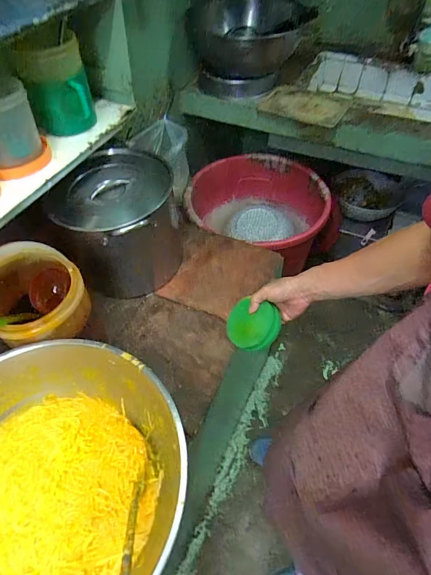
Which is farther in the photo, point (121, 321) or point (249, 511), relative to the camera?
point (249, 511)

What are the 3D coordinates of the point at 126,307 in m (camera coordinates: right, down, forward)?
(-0.228, 0.051, 0.926)

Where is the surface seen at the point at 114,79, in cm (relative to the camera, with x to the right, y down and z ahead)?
(-24.6, -50.5, 87.6)

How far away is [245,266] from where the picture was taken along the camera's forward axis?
1.04m

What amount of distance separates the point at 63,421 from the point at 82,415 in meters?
0.03

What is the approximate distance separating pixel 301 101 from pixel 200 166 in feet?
1.33

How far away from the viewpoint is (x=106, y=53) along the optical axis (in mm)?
785

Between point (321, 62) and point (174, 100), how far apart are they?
0.56 meters

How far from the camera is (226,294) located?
1.01 metres

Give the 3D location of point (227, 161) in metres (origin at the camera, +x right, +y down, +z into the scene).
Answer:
(0.043, -0.467, 1.331)

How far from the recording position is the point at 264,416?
135.7 cm

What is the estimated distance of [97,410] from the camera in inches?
28.00

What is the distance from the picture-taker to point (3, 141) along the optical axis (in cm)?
68.4

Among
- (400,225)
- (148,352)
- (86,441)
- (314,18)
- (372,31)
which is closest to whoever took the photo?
(86,441)

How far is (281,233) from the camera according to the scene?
4.454 feet

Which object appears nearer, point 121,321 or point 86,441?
point 86,441

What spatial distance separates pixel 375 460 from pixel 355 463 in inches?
0.92

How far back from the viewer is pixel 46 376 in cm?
69.9

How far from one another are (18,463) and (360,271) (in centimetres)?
66.1

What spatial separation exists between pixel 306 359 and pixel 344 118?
88.4 centimetres

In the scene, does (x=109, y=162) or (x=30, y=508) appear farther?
(x=109, y=162)

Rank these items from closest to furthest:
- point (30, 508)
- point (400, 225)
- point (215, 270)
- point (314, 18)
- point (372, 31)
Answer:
point (30, 508) < point (215, 270) < point (314, 18) < point (372, 31) < point (400, 225)

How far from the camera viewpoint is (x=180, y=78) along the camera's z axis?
1158 mm
